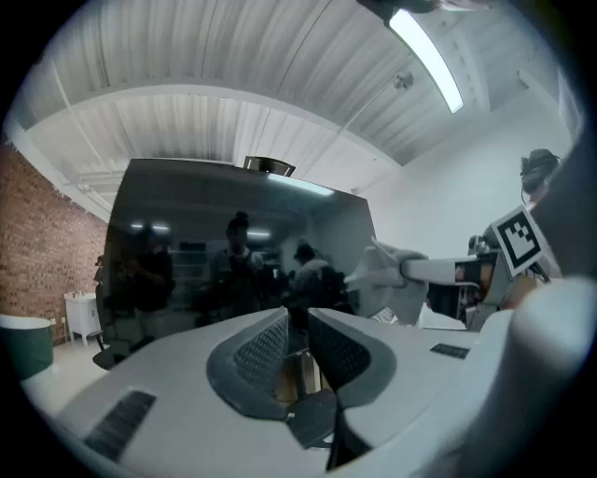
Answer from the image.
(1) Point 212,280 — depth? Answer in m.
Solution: Roughly 0.392 m.
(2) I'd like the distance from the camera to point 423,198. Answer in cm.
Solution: It's roughly 188.7 cm from the lens.
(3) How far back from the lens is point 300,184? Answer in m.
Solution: It's 0.682 m away.
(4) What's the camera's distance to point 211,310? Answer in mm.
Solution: Point 211,310 sits about 368 mm away.
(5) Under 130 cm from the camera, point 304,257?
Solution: yes
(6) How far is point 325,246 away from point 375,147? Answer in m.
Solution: 2.183 m or so.
